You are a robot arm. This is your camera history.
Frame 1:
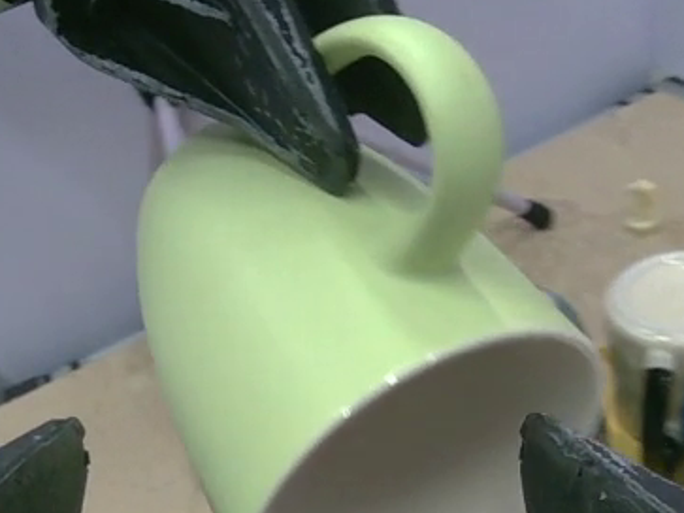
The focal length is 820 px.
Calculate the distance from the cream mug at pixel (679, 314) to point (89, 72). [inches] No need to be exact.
Around 20 inches, point to point.
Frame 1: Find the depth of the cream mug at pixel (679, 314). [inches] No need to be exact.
18 inches or so.
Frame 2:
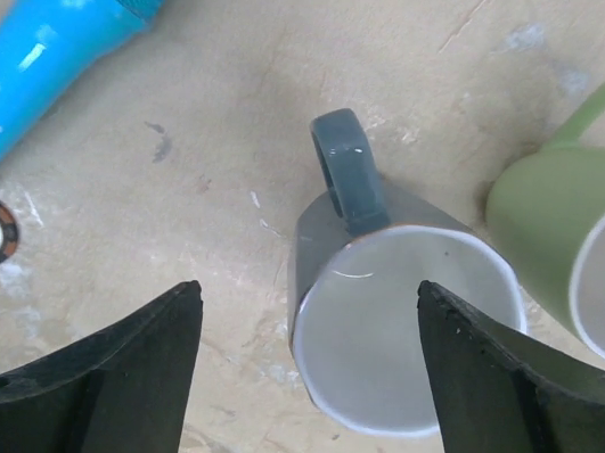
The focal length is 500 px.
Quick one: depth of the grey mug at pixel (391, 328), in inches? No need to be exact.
7 inches, roughly.
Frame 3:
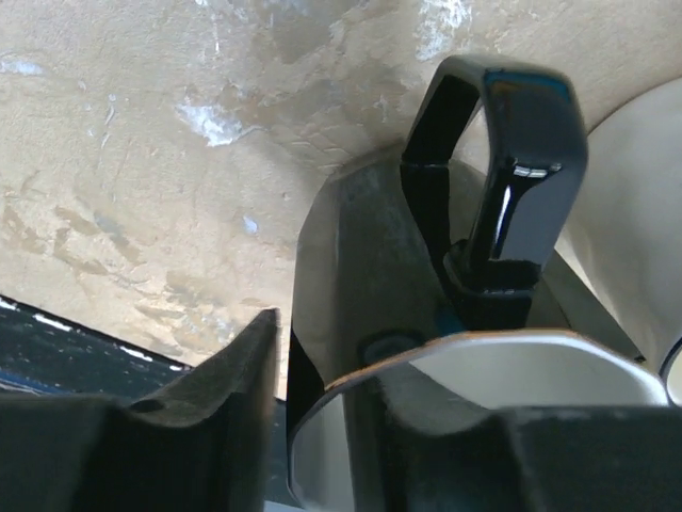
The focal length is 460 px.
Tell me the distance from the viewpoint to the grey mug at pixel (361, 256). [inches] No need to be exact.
Maybe 4 inches.
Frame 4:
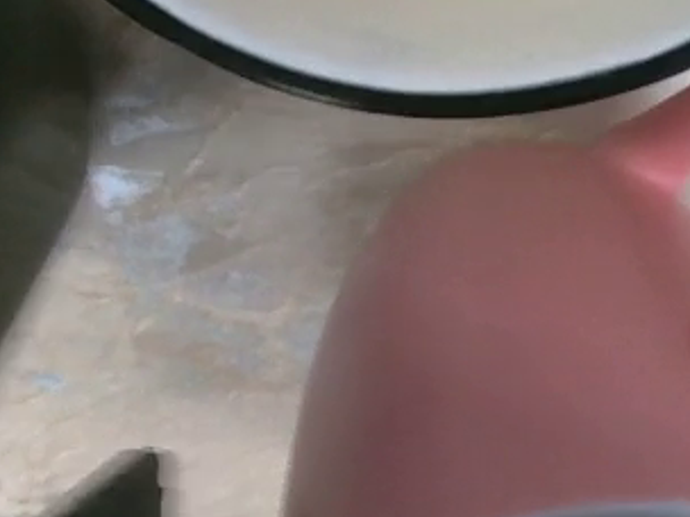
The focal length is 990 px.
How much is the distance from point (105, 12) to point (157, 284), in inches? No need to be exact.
About 2 inches, straight-line.
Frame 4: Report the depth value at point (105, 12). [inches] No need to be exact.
7 inches, roughly.
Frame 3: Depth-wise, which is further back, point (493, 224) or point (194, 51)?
Point (194, 51) lies farther out.
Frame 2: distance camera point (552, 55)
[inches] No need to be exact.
Point (552, 55) sits about 10 inches away.
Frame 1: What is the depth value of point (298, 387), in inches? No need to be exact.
Roughly 5 inches from the viewpoint.
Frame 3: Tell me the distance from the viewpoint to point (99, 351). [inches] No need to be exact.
The camera is 10 inches from point (99, 351).
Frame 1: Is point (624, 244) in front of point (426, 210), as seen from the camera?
Nope.
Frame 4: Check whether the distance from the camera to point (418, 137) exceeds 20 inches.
Nope.
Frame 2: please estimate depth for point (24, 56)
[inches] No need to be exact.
Close to 8 inches.
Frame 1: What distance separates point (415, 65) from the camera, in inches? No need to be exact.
About 5 inches.
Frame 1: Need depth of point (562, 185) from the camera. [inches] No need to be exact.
29 inches.
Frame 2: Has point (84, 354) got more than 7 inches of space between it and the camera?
Nope.
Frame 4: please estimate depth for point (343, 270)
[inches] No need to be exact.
I'd say 8 inches.
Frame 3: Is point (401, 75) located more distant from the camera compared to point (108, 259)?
Nope.
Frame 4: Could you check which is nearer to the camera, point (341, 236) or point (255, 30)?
Going with point (255, 30).
